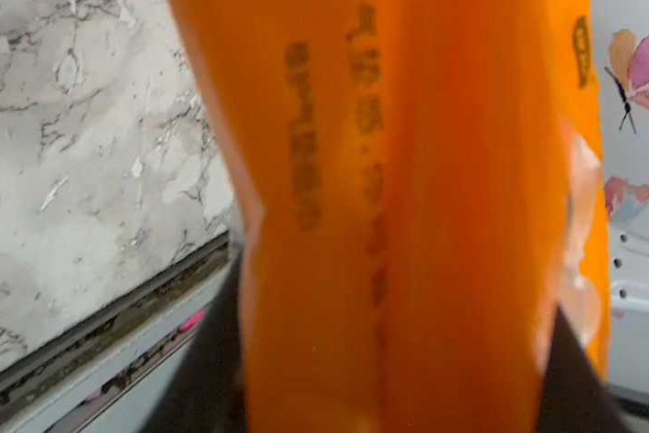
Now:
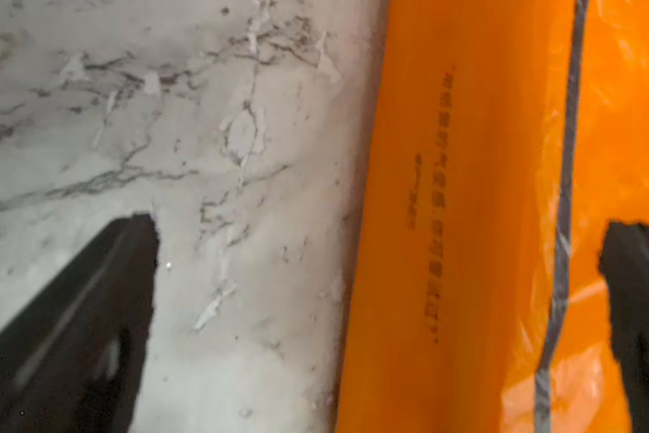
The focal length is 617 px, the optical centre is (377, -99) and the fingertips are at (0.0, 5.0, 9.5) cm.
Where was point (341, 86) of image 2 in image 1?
[136, 28]
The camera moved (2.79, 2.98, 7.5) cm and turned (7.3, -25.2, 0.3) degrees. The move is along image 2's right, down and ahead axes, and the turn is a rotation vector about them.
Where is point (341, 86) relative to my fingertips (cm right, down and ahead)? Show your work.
In image 1: (136, 28)
Lens distortion: small
With the camera's turn undone = (136, 28) rotated by (-7.3, 25.2, -0.3) degrees = (417, 103)
Parallax in x = 417 - 341 = 76 px
Pixels from centre = 417 - 377 = 40 px
Depth = (focal length × move right - pixels from centre × move ahead) / parallax = (617 × 2.79 - 40 × 7.5) / 76 = (1721.43 - 300) / 76 = 1421.43 / 76 = 18.7 cm
Right of the camera ≈ -1.1 cm
Down from the camera ≈ 5.2 cm
Offset = (right, down, depth) - fingertips = (-1.1, 5.2, 18.7) - (0.0, 5.0, 9.5) = (-1.1, 0.2, 9.2) cm
Between the fingers? no
